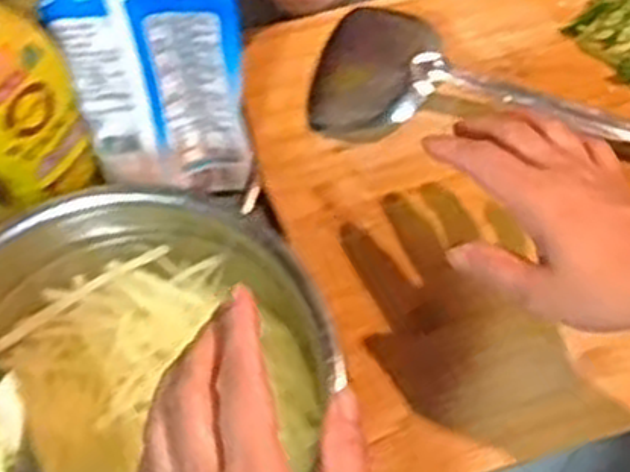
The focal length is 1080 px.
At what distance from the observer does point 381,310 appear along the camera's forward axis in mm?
688

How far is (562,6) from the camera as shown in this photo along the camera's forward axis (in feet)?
2.380

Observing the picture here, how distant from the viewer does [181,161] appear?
709 mm

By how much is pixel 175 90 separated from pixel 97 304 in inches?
5.26

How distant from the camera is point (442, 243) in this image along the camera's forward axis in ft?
2.261

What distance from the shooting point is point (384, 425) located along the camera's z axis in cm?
66.3

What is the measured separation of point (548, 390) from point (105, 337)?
0.858 feet

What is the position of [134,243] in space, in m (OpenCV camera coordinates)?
(-0.103, 0.003, 0.665)

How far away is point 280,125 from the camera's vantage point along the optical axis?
0.729m

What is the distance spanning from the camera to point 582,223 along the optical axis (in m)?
0.510

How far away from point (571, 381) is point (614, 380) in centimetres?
2.8

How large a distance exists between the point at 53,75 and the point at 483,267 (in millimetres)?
274

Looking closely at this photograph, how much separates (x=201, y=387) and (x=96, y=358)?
0.658 ft

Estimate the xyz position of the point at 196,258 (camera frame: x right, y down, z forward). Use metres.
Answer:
(-0.069, 0.013, 0.678)

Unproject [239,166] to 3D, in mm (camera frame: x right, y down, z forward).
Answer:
(-47, -45, 714)

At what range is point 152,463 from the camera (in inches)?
18.98

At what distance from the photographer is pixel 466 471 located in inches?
25.73
